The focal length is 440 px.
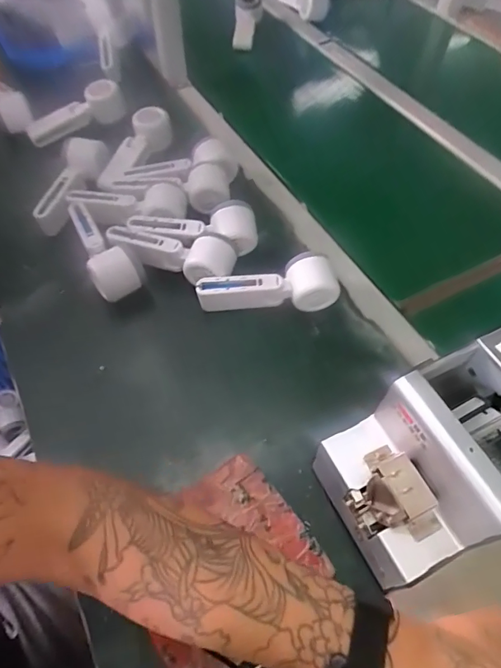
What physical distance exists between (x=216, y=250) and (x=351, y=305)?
18.3 centimetres

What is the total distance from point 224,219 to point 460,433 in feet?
1.28

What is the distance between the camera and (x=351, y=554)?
0.41 meters

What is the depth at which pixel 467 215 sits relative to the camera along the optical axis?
3.285 feet

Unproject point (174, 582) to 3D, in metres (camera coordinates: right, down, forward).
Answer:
(-0.047, 0.153, 0.275)

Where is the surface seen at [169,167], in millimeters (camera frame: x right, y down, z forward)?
(-118, -242, 647)

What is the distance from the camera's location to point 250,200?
660mm

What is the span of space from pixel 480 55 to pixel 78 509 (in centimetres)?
143.3

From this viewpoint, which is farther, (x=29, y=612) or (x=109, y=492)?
(x=29, y=612)

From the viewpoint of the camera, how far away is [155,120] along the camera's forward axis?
2.302ft

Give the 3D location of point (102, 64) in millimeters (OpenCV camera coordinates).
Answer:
(-263, -479, 789)

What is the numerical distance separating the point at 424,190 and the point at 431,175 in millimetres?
34

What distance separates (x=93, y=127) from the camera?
69.4 centimetres

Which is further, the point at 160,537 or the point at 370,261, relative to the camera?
the point at 370,261

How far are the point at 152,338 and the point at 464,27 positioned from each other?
3.515ft

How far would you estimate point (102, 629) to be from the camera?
14.91 inches

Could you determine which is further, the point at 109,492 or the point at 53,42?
the point at 53,42

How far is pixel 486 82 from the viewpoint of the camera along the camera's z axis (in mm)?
1279

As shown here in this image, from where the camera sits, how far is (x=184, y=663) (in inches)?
13.08

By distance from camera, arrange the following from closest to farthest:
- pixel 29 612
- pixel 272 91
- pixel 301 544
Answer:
1. pixel 301 544
2. pixel 29 612
3. pixel 272 91

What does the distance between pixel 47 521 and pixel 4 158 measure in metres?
0.77

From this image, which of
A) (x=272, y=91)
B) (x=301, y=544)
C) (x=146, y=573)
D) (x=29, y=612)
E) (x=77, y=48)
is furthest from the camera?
(x=272, y=91)

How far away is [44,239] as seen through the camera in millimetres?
1004
